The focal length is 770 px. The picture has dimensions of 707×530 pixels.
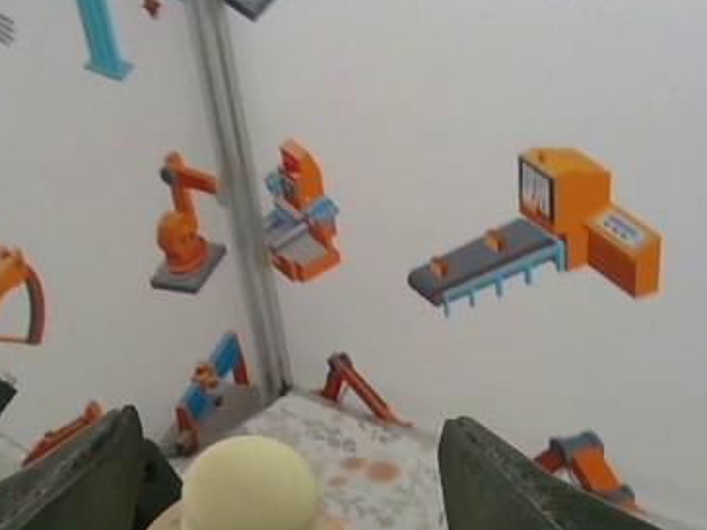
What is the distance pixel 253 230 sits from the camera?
3.410ft

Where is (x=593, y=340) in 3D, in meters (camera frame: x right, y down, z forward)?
(0.239, 0.077, 0.780)

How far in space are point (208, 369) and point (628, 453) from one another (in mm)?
550

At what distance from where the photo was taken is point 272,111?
95.4 cm

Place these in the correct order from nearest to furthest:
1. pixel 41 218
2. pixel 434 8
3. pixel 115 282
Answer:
1. pixel 434 8
2. pixel 41 218
3. pixel 115 282

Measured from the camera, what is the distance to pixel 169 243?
3.166ft

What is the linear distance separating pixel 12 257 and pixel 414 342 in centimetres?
47.6

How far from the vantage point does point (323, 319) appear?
3.410 ft

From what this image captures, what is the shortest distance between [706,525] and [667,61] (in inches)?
17.70

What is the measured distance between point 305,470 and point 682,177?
0.592 m

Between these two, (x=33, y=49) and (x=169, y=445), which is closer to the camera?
(x=33, y=49)

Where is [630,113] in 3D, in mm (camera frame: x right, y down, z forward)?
(235, -128, 681)

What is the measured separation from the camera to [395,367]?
0.982 m

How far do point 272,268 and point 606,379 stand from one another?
478mm

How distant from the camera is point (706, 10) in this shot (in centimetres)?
61.7

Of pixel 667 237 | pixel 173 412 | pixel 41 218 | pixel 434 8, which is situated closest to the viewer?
pixel 667 237

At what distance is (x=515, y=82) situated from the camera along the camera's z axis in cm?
73.9

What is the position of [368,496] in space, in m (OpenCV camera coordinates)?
(0.016, 0.262, 0.849)

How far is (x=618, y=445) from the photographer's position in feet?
2.626

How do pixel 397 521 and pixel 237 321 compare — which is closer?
pixel 397 521

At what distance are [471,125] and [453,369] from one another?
11.60 inches

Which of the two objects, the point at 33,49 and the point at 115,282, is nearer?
the point at 33,49

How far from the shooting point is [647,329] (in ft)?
2.415
